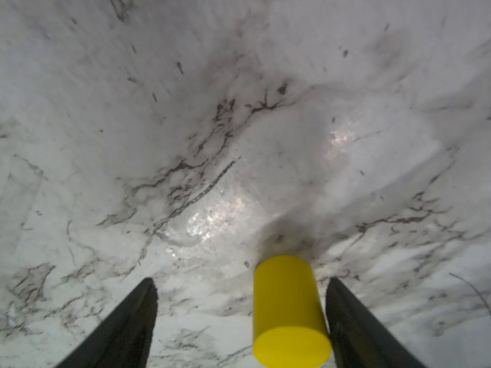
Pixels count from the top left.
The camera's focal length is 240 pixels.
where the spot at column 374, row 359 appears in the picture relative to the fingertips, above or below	below
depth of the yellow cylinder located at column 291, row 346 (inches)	3.5
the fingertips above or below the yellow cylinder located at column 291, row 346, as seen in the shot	above
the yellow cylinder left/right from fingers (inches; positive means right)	+0.7
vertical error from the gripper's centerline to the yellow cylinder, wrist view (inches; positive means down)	+0.4
